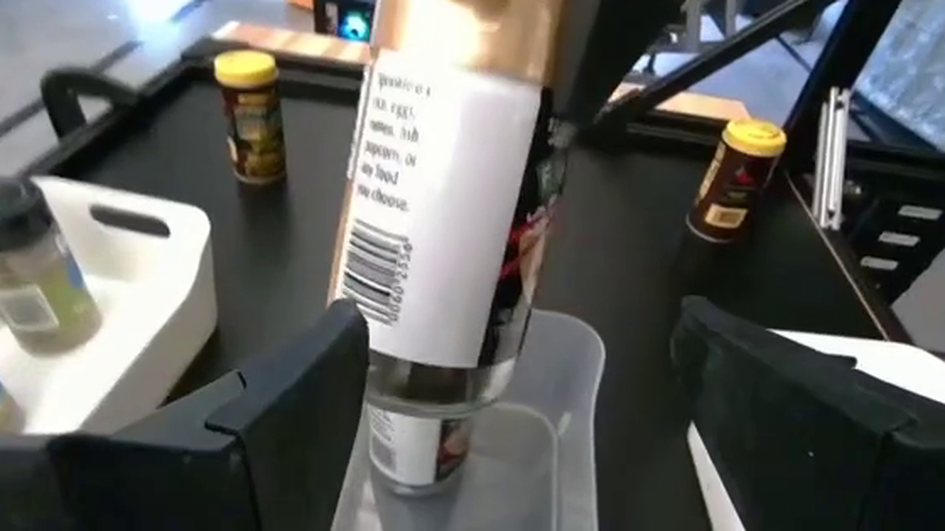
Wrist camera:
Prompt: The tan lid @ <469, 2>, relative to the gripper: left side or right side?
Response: left

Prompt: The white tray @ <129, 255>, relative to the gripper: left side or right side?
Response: left

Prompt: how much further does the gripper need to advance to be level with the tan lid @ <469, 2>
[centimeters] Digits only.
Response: 3.0

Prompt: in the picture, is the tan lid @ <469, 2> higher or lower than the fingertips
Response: higher

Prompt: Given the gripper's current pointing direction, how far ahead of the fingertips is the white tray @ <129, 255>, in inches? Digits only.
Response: 9.9

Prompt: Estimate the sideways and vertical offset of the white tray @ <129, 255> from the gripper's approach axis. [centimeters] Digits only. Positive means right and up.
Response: [-24.8, -8.8]

